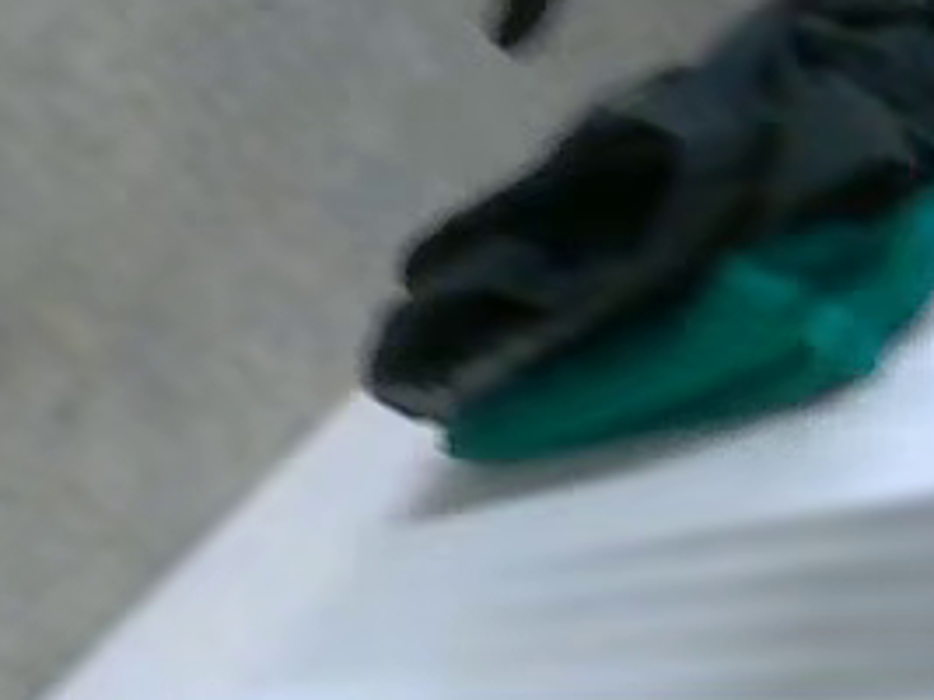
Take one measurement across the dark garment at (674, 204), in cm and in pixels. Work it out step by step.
Physical size ≈ 6.7 cm
Endpoints: (610, 99), (710, 263)
Size in the image = sqrt((710 - 610)^2 + (263 - 99)^2) = 192 px
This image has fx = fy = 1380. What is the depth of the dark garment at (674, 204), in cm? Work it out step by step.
Distance = focal length * physical size / size in the image = 1380 * 6.7 / 192 = 48.2 cm
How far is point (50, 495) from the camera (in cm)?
71.6
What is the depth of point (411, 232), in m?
0.967
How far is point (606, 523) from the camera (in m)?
0.498
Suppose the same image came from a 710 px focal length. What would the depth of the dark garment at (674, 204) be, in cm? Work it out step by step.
Distance = focal length * physical size / size in the image = 710 * 6.7 / 192 = 24.8 cm
